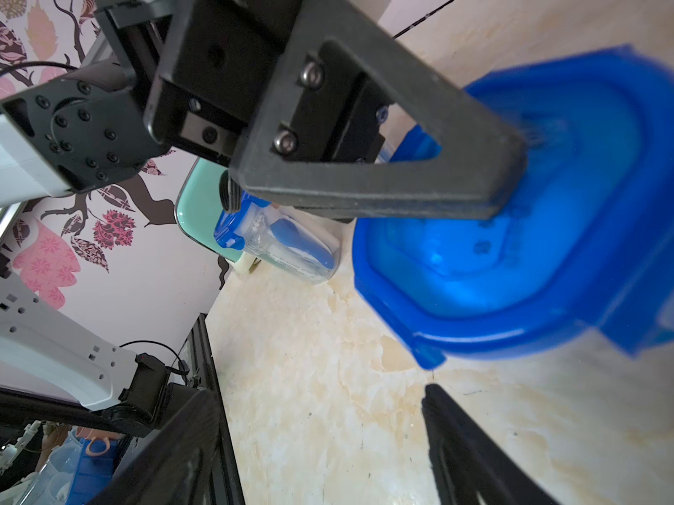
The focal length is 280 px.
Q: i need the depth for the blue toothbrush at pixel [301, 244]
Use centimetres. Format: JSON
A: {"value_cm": 34}
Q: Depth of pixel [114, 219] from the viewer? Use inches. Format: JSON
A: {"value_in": 25}
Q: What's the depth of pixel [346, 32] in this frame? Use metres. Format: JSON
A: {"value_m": 0.08}
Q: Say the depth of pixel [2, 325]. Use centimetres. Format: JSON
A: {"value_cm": 26}
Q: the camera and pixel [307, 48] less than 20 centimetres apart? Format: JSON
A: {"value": true}
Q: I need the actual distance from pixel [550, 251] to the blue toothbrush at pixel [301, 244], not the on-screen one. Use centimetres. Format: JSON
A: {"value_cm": 29}
